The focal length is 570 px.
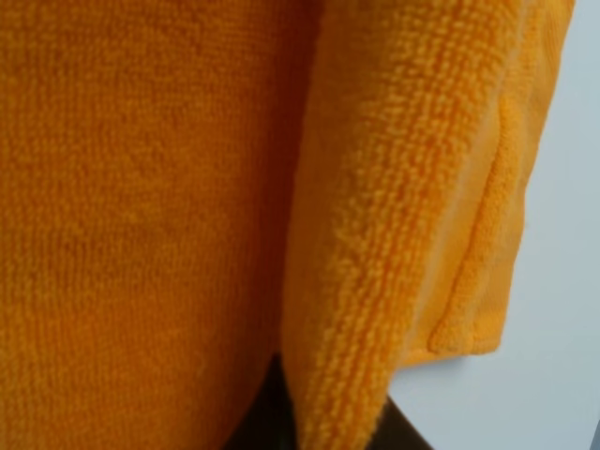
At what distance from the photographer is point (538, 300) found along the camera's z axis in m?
0.24

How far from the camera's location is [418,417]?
0.23 m

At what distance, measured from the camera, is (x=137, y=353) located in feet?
0.40

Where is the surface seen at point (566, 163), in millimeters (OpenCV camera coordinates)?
(99, -24, 215)

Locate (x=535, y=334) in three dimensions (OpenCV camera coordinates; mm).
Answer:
(101, 47, 250)

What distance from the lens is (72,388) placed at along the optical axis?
0.382 ft

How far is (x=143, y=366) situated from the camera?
122 millimetres

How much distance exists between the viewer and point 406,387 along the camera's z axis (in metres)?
0.22

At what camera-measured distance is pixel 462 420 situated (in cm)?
24.7

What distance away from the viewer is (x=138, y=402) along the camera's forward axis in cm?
11.0

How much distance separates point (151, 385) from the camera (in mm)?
121

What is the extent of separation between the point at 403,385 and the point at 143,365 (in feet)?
0.40

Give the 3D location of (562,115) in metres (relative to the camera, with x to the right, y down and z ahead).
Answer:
(0.092, -0.039, 0.204)
